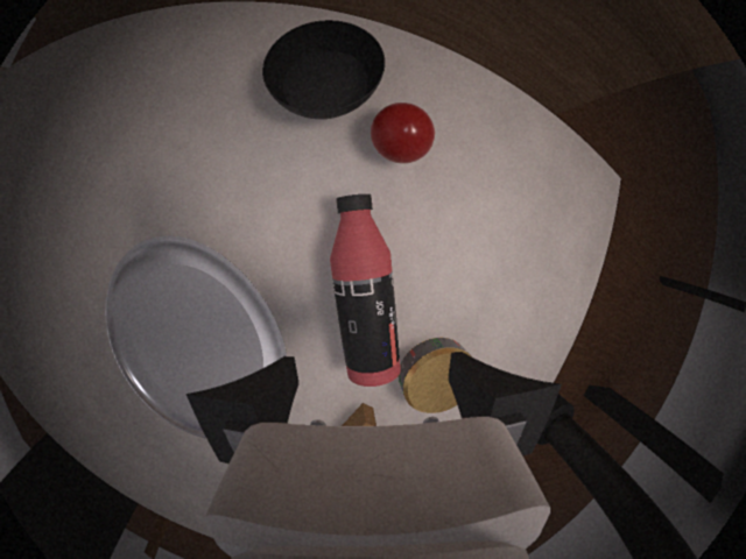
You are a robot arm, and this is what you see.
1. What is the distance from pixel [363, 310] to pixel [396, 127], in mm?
148 mm
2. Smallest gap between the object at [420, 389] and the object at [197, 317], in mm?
117 mm
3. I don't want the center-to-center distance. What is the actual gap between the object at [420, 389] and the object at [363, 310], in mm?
9 mm
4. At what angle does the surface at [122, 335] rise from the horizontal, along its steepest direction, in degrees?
24 degrees
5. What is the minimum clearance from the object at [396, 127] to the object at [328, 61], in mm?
15 mm
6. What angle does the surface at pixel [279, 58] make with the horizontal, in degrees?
76 degrees
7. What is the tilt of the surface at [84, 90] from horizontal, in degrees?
0 degrees
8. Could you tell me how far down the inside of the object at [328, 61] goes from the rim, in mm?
40 mm
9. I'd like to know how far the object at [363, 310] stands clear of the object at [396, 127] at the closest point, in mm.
35 mm
